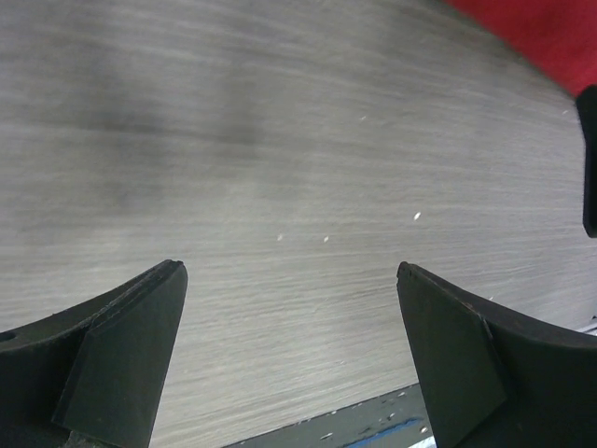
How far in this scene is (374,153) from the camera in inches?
8.99

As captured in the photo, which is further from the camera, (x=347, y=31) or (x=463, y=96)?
(x=463, y=96)

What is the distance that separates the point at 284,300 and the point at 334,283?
0.039 metres

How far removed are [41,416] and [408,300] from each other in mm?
114

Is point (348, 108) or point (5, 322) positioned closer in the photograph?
point (5, 322)

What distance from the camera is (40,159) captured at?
145mm

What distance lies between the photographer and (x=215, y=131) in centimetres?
17.5

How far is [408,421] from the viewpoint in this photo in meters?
0.412

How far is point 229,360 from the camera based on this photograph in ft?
0.787

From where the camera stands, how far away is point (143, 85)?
6.00 inches

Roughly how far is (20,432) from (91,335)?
0.82 inches

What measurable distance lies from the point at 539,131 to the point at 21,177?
14.10 inches

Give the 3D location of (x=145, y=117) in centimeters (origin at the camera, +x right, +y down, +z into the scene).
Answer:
(-6.7, -4.7, 15.8)

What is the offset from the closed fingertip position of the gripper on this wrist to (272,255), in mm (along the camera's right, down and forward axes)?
(-13, -1, 73)

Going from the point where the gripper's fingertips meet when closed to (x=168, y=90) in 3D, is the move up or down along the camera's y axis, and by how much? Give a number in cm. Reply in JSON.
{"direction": "up", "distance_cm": 7.7}

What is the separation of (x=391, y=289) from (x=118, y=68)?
0.239m

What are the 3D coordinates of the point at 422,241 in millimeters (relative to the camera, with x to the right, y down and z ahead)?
(97, 12, 289)

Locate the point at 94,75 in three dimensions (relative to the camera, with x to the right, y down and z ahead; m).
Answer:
(-0.081, -0.059, 0.143)

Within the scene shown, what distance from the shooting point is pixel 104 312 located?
91 mm

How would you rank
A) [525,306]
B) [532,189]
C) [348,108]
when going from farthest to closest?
1. [525,306]
2. [532,189]
3. [348,108]

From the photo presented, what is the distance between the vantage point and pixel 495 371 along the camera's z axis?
0.255ft

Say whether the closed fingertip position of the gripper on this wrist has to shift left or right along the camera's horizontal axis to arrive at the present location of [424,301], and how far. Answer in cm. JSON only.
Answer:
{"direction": "right", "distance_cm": 4.4}

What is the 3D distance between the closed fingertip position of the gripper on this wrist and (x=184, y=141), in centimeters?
7.9

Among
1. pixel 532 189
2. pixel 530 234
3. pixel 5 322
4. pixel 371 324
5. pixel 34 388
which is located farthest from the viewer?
pixel 530 234

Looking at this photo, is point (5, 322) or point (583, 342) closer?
point (583, 342)

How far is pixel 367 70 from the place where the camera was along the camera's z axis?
0.663 ft

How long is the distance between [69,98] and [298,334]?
0.197 m
